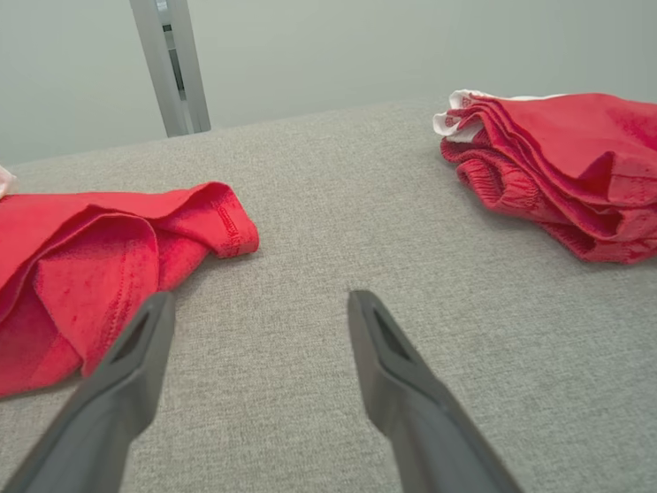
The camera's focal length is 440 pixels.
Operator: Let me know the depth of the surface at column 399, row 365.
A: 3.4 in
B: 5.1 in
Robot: A
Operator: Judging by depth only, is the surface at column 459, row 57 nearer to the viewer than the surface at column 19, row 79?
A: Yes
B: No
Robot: B
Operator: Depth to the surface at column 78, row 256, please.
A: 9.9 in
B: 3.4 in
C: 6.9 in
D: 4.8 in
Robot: C
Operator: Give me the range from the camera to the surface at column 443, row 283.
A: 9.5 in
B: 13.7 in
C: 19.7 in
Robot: A
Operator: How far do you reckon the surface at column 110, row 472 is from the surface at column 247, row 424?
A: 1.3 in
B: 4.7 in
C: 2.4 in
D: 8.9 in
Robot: B
